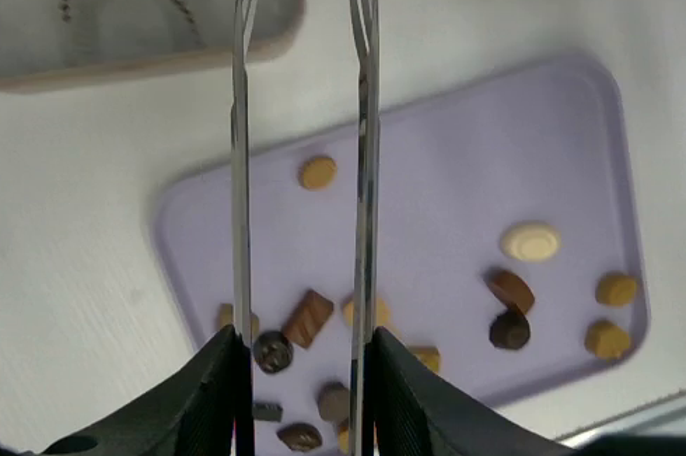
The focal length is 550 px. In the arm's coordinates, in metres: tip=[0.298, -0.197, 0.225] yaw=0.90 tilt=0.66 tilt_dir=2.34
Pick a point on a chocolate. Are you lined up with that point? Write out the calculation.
Chocolate: pixel (508, 332)
Where the gripper would land, going straight down: (275, 230)
Offset right in the picture: about 0.157 m
Offset up in the picture: about -0.071 m
Picture right, in the arm's axes = (cos(yaw), sin(yaw)) = (cos(0.90), sin(0.90)) = (0.622, 0.783)
Picture up, in the arm's axes = (-sin(yaw), cos(yaw)) = (-0.783, 0.622)
Move = offset right * picture right + offset up * picture up = 0.157 * (0.622, 0.783) + (-0.071) * (-0.783, 0.622) = (0.153, 0.079) m
Goal = tip + move = (0.298, -0.197) + (0.153, 0.079) = (0.451, -0.118) m
Length of the move = sqrt(0.153^2 + 0.079^2) = 0.172 m
Lined up (within 0.02 m)? 0.172 >= 0.02, so no
